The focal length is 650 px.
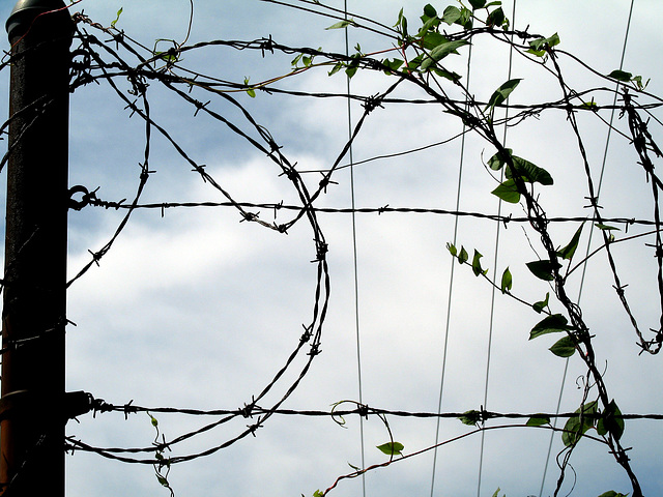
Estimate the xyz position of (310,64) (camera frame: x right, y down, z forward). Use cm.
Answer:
(-7, -63, 222)

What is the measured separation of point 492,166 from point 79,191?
131 centimetres

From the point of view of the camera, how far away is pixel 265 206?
86.4 inches

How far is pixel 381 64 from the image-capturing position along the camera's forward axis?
82.8 inches

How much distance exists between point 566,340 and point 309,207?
2.91ft

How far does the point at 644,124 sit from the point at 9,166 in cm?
201

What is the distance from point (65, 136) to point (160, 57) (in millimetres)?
404

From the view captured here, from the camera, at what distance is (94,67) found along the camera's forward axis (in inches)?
82.4

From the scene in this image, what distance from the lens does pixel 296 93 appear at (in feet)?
7.18

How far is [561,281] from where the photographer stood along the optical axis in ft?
6.34

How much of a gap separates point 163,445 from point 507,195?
4.26ft

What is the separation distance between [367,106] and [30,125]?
1.06m

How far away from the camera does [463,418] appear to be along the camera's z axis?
2.02 meters

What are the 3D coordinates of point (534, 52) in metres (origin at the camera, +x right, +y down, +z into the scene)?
(0.65, -0.63, 2.09)

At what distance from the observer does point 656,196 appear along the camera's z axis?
6.79 feet

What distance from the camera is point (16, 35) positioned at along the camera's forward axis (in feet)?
6.82

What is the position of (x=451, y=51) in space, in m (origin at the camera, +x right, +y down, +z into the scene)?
(0.35, -0.58, 1.89)

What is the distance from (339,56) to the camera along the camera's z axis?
2.17 m
